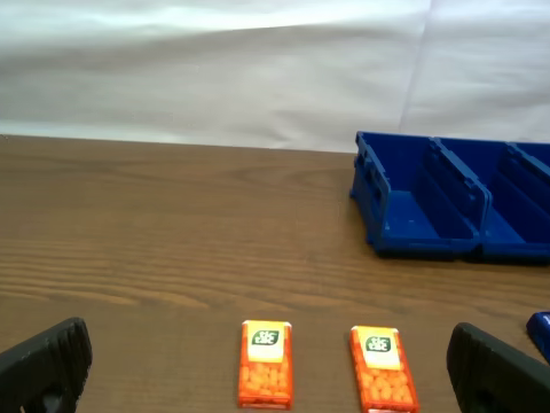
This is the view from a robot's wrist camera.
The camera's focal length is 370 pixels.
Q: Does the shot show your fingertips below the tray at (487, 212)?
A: Yes.
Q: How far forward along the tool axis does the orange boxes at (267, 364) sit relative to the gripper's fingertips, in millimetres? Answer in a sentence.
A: To be level with the orange boxes at (267, 364), the gripper must still advance 113 mm.
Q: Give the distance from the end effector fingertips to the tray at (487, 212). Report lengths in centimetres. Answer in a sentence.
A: From the end effector fingertips to the tray at (487, 212) it is 33.9 cm.
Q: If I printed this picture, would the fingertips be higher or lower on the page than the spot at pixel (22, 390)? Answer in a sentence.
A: In the picture, the fingertips appear higher than the spot at pixel (22, 390).
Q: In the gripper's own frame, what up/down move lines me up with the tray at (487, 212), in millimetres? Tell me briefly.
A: Go 89 mm down.
